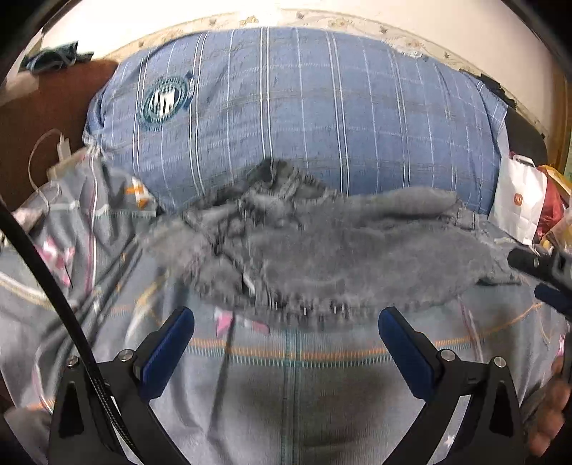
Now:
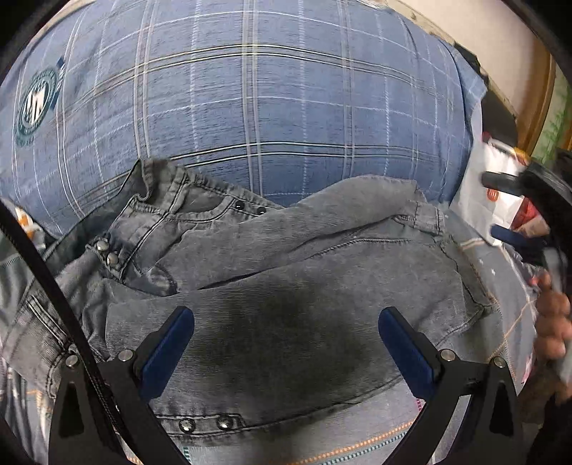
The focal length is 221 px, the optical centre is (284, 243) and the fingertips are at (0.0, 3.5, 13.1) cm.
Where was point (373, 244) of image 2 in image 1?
[425, 230]
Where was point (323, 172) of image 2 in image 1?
[390, 180]
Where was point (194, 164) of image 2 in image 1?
[304, 167]
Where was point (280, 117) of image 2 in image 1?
[360, 141]
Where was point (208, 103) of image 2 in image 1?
[314, 127]
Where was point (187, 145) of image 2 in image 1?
[300, 154]
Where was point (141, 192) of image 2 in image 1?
[264, 179]
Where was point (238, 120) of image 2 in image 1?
[334, 141]
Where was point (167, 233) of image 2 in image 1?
[286, 208]
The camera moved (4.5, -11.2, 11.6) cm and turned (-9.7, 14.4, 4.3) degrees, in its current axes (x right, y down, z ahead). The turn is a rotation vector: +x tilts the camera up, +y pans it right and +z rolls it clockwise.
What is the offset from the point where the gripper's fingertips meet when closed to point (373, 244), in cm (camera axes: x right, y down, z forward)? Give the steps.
In image 1: (425, 230)
Lens distortion: too large to triangulate
Depth by eye ≈ 29.2 cm
Right of the camera ≈ 12.5 cm
Down from the camera ≈ 0.1 cm
From the fingertips = (right, down, depth) − fingertips = (12.5, 0.1, 29.2) − (0.0, 3.5, 13.1) = (12.5, -3.4, 16.1) cm
Would the fingertips close on that exact spot? no
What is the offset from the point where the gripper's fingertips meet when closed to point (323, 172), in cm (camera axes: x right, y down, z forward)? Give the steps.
In image 1: (390, 180)
Lens distortion: too large to triangulate
Depth by eye ≈ 32.8 cm
Right of the camera ≈ 6.1 cm
Down from the camera ≈ -11.1 cm
From the fingertips = (right, down, depth) − fingertips = (6.1, -11.1, 32.8) − (0.0, 3.5, 13.1) = (6.1, -14.6, 19.7) cm
Would the fingertips close on that exact spot? no
